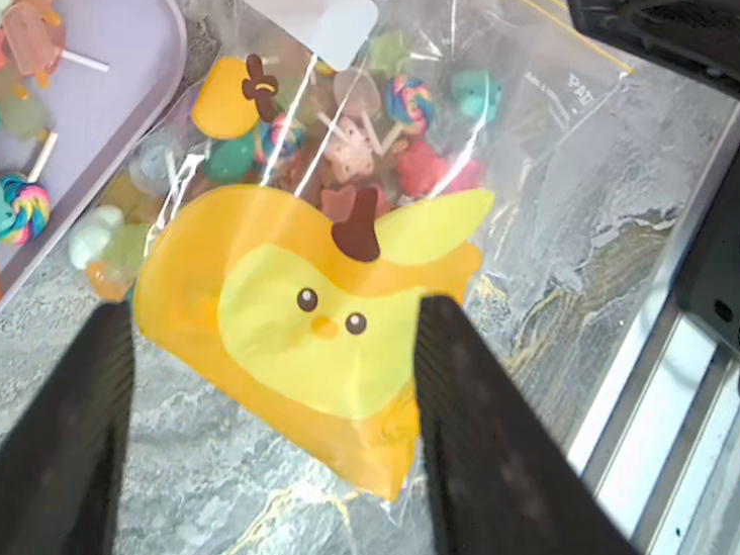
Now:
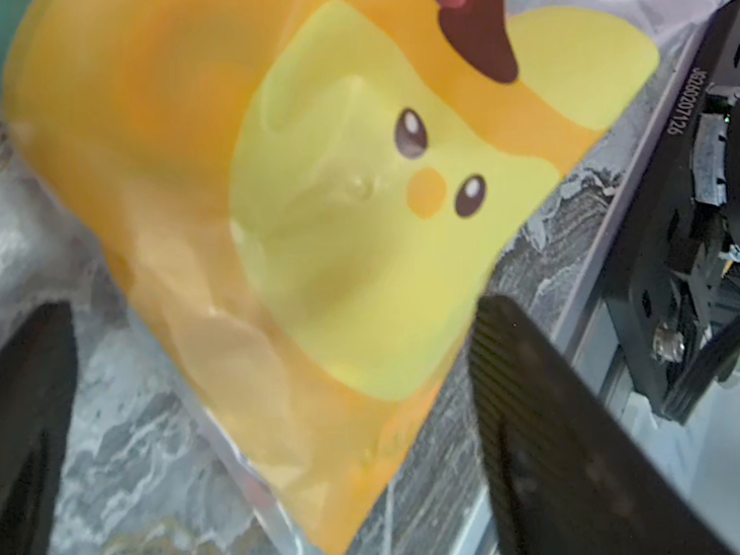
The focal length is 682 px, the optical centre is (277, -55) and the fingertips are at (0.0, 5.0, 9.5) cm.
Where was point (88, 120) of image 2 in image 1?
[165, 328]
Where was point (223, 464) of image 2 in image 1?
[308, 455]
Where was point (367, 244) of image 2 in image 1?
[299, 355]
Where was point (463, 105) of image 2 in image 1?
[340, 279]
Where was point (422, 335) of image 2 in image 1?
[362, 384]
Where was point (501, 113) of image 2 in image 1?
[366, 278]
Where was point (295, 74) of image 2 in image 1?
[240, 287]
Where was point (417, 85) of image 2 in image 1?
[312, 273]
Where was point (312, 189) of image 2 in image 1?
[261, 335]
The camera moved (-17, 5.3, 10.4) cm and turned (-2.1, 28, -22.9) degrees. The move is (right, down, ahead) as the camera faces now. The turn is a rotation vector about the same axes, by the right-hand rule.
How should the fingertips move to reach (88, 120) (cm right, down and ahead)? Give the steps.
Same point in image 1: (165, 328)
Lens distortion: small
Corrected for the turn = (165, 328) rotated by (2.1, -28, 22.9) degrees = (-425, 235)
Parallax in x = -425 - 88 = -513 px
Pixels from centre = -425 - 277 = -702 px
Depth = (focal length · move right - pixels from centre · move ahead) / parallax = (682 · (-17) - (-702) · 10.4) / (-513) = (-11594 - (-7300.8)) / (-513) = -4293.2 / (-513) = 8.4 cm
Right of the camera ≈ -2.3 cm
Down from the camera ≈ 2.0 cm
Offset = (right, down, depth) - fingertips = (-2.3, 2.0, 8.4) - (0.0, 5.0, 9.5) = (-2.3, -3.0, -1.1) cm
Would closing now pinch that exact spot? no
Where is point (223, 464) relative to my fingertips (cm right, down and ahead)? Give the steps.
Same point in image 1: (308, 455)
Lens distortion: small
Corrected for the turn = (308, 455) rotated by (2.1, -28, 22.9) degrees = (-277, 403)
Parallax in x = -277 - 223 = -500 px
Pixels from centre = -277 - 277 = -554 px
Depth = (focal length · move right - pixels from centre · move ahead) / parallax = (682 · (-17) - (-554) · 10.4) / (-500) = (-11594 - (-5761.6)) / (-500) = -5832.4 / (-500) = 11.7 cm
Right of the camera ≈ -0.9 cm
Down from the camera ≈ 8.4 cm
Offset = (right, down, depth) - fingertips = (-0.9, 8.4, 11.7) - (0.0, 5.0, 9.5) = (-0.9, 3.4, 2.2) cm
Would closing now pinch that exact spot? no
